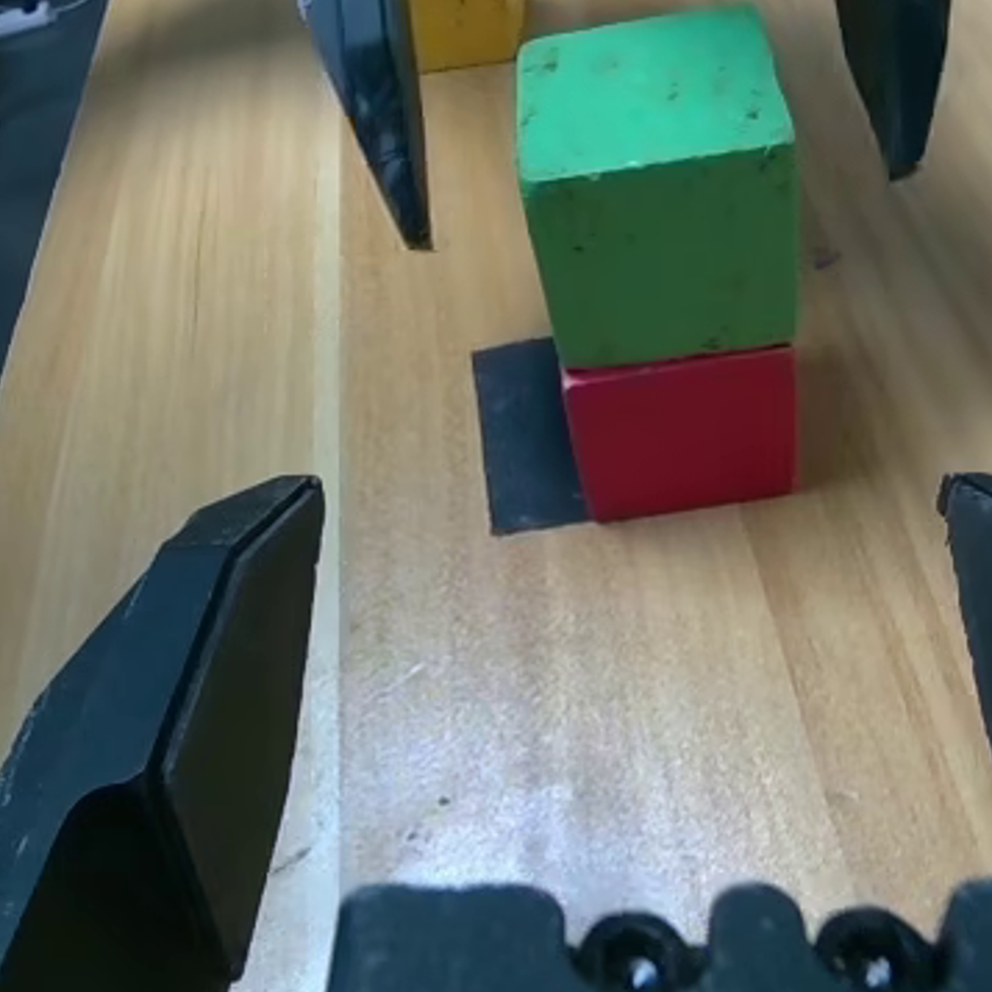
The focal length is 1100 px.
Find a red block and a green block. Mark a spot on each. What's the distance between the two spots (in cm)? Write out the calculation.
Red block: pixel (690, 432), depth: about 18.3 cm
Green block: pixel (696, 201), depth: about 14.8 cm
Difference across the image: about 3.0 cm
Depth difference = 18.3 - 14.8 = 3.5 cm
Distance = sqrt(difference across the image^2 + depth difference^2) = sqrt(3.0^2 + 3.5^2) = 4.6 cm
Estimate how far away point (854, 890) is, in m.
0.152
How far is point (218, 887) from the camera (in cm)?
8.5
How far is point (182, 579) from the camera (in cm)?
9.4
